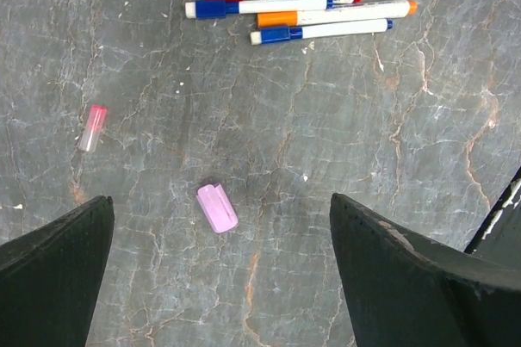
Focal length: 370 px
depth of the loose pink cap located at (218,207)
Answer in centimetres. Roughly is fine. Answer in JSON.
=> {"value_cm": 31}
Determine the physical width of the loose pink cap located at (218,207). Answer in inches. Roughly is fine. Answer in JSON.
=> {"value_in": 1}
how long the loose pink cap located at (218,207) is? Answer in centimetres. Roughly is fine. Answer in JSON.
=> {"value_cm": 4}
